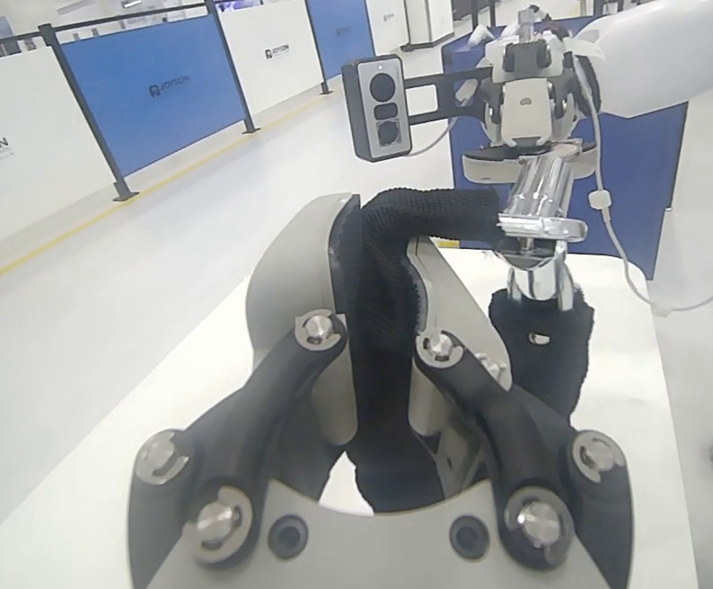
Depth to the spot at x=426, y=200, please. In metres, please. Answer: Somewhere near 0.117 metres.
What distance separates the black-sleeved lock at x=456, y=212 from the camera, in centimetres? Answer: Around 11.6 centimetres.
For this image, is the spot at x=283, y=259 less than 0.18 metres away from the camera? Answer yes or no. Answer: yes
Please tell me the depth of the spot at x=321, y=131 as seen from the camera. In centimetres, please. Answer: 357.3 centimetres, roughly.
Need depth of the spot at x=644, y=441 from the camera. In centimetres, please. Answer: I'd say 36.9 centimetres.
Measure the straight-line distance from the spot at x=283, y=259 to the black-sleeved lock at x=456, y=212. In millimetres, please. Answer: Roughly 48 millimetres in a straight line.
